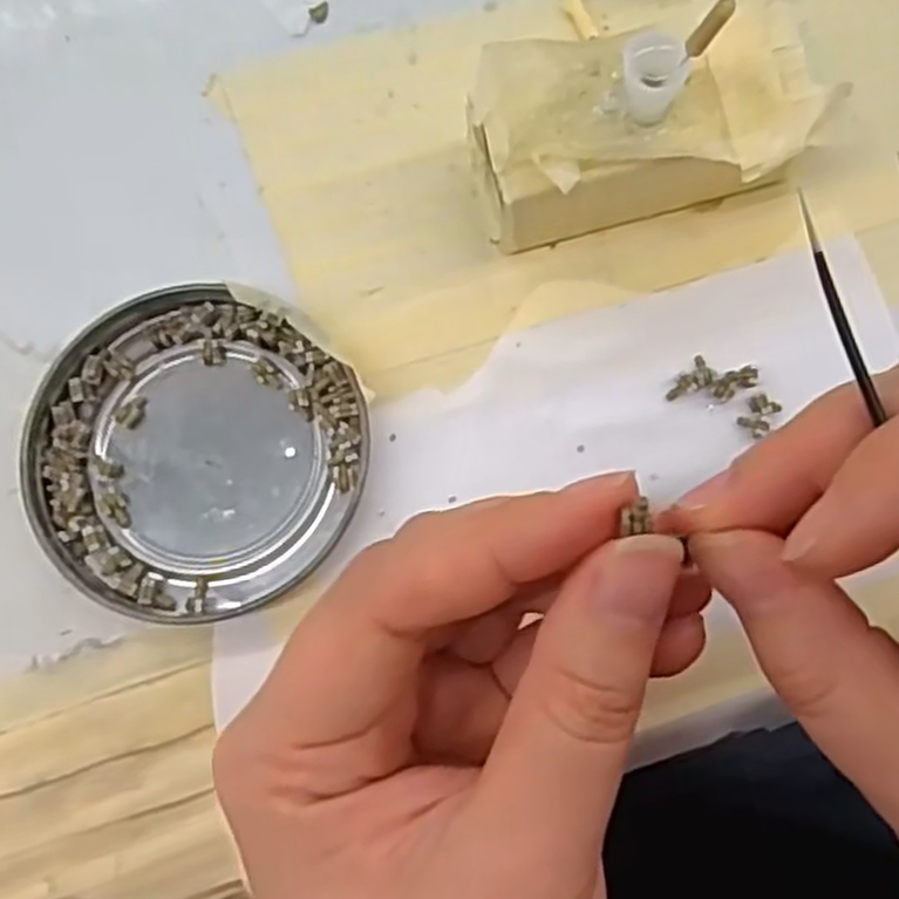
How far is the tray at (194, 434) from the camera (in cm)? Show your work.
Edges: (18, 454), (368, 454)
True size ~ 8.5 cm
Size in the image = 368 - 18 = 350 px
Focal length ~ 910 px
Depth = focal length * true size / size in the image = 910 * 8.5 / 350 = 22.1 cm
